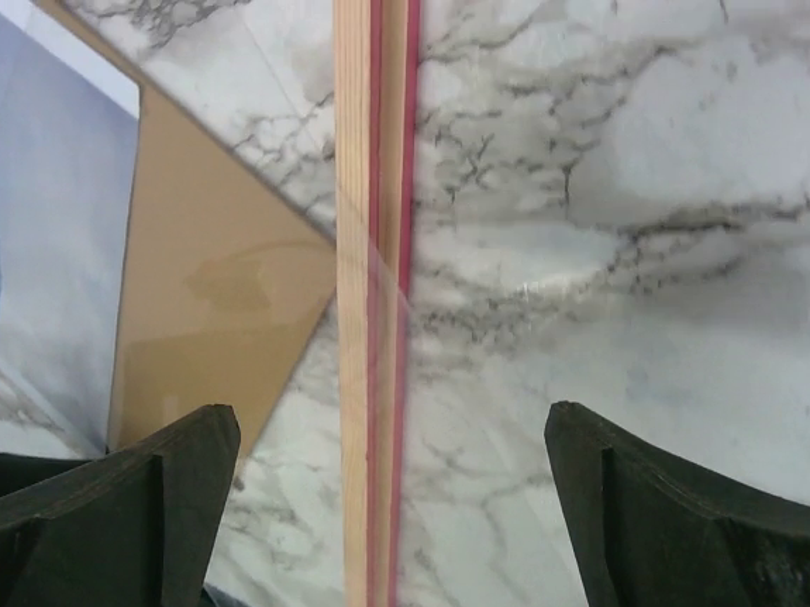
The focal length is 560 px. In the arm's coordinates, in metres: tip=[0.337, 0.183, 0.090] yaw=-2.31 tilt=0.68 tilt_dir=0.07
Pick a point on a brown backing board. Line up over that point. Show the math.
Brown backing board: at (230, 273)
Spot straight below the gripper: (497, 323)
Error right in the image ≈ -0.134 m
Error up in the image ≈ 0.001 m
Image right, in the arm's axes = (cos(yaw), sin(yaw)) = (cos(-2.31), sin(-2.31)) = (-0.674, -0.739)
Image up, in the arm's axes = (-sin(yaw), cos(yaw)) = (0.739, -0.674)
Move = error right × image right + error up × image up = -0.134 × (-0.674, -0.739) + 0.001 × (0.739, -0.674) = (0.091, 0.098) m
Goal = tip + move = (0.337, 0.183) + (0.091, 0.098) = (0.428, 0.281) m
Length of the move = √(0.091² + 0.098²) = 0.134 m
Lined up already (within 0.02 m)? 0.134 ≥ 0.02, so no
